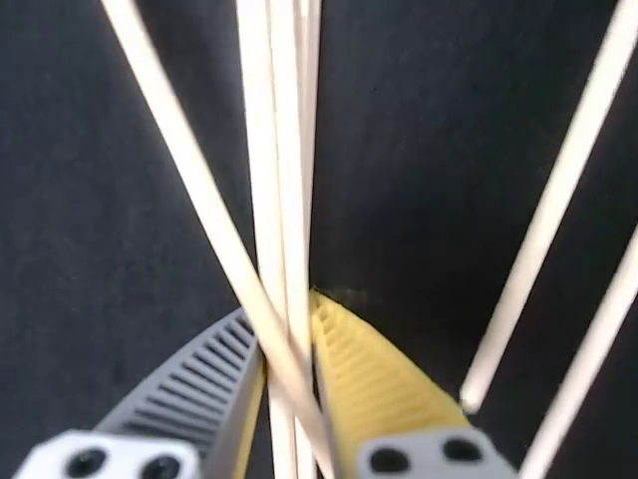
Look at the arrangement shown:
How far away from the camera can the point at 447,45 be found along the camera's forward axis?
10.2cm

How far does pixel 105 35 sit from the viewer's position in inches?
4.06

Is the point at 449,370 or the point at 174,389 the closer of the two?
the point at 174,389

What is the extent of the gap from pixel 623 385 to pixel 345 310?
0.082 metres

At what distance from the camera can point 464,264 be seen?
11.8cm

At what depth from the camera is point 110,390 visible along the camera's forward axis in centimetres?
13.6

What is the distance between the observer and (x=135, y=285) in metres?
0.124

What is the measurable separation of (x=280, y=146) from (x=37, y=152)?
0.062 meters

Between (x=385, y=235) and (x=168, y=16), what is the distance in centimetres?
7.3

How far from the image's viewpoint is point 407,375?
98 millimetres

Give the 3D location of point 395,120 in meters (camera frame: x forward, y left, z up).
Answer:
(0.108, -0.018, 0.028)

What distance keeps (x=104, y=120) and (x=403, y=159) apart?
0.073 m

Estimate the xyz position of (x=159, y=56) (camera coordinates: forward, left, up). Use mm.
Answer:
(105, 37, 42)

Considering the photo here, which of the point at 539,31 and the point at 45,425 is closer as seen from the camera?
the point at 539,31

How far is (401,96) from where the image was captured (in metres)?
0.106

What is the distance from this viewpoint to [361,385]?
0.097m

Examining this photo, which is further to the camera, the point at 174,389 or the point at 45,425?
the point at 45,425
